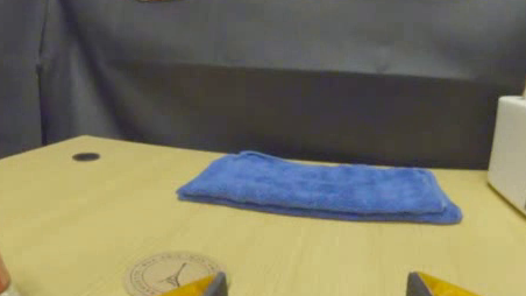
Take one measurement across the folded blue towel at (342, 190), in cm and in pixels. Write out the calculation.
True size: about 33.3 cm
Edges: (197, 176), (452, 202)
Size in the image = sqrt((452 - 197)^2 + (202 - 176)^2) = 256 px
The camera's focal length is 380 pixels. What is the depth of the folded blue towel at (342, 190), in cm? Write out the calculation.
Depth = focal length * true size / size in the image = 380 * 33.3 / 256 = 49.4 cm
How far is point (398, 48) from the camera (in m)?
0.617
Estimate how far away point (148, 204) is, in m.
0.440
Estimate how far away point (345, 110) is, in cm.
66.9
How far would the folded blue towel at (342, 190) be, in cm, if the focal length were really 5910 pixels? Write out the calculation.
Depth = focal length * true size / size in the image = 5910 * 33.3 / 256 = 768.8 cm
